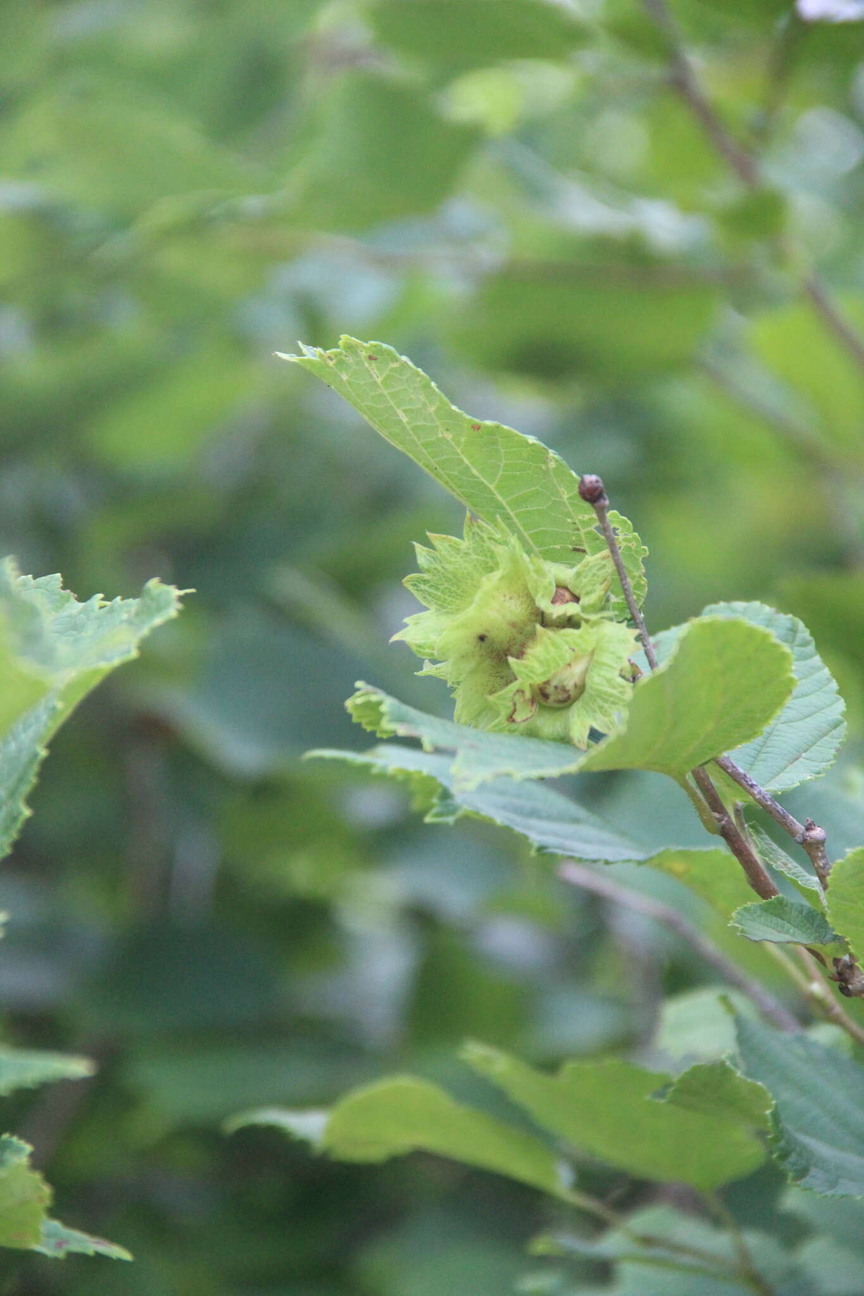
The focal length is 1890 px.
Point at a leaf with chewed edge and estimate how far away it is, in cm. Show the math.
Position in the image: (473, 454)
Opposite edges: (302, 345), (644, 578)
Size in the image = sqrt((644 - 302)**2 + (578 - 345)**2) = 414 px
Actual size ~ 7.1 cm
Depth = focal length * actual size / size in the image = 1890 * 7.1 / 414 = 32.4 cm
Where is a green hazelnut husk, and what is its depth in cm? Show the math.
Position in the image: (521, 635)
Opposite edges: (417, 557), (619, 713)
Size in the image = sqrt((619 - 417)**2 + (713 - 557)**2) = 255 px
Actual size ~ 4.3 cm
Depth = focal length * actual size / size in the image = 1890 * 4.3 / 255 = 31.9 cm
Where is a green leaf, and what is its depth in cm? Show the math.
Position in the image: (658, 712)
Opposite edges: (371, 731), (790, 681)
Size in the image = sqrt((790 - 371)**2 + (731 - 681)**2) = 422 px
Actual size ~ 6.7 cm
Depth = focal length * actual size / size in the image = 1890 * 6.7 / 422 = 30.0 cm
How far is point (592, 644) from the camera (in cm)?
31.4
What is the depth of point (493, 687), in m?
0.323
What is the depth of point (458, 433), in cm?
32.1
